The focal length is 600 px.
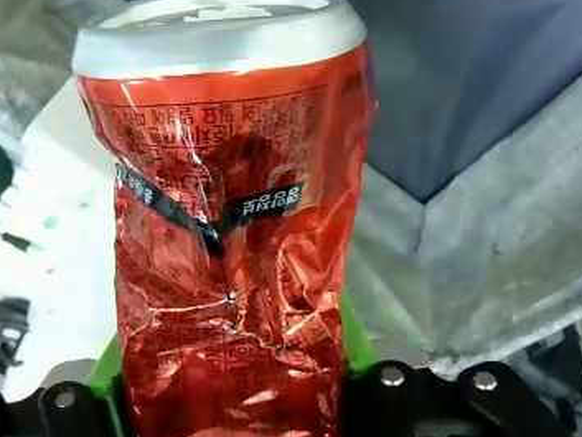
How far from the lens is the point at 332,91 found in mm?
95

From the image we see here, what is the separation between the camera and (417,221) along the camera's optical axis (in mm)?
329

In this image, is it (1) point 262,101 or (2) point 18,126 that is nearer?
(1) point 262,101

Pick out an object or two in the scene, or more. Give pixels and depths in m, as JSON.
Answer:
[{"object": "crushed red can", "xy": [233, 244], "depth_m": 0.100}]

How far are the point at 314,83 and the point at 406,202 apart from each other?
0.240 metres

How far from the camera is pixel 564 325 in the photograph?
25.2cm

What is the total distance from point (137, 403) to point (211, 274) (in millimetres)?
32

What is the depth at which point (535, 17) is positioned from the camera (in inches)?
9.85

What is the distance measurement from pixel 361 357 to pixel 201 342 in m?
0.036

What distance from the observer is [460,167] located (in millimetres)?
310

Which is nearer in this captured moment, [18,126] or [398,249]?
[18,126]

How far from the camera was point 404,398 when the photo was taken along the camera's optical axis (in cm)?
10.7

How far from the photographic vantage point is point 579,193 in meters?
0.270

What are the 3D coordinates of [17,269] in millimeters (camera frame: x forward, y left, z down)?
(605, 296, 59)

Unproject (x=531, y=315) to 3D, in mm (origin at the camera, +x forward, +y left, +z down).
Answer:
(266, -114, 47)

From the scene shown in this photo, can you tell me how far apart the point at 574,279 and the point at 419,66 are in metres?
0.123

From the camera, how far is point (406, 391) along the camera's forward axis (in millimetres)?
109
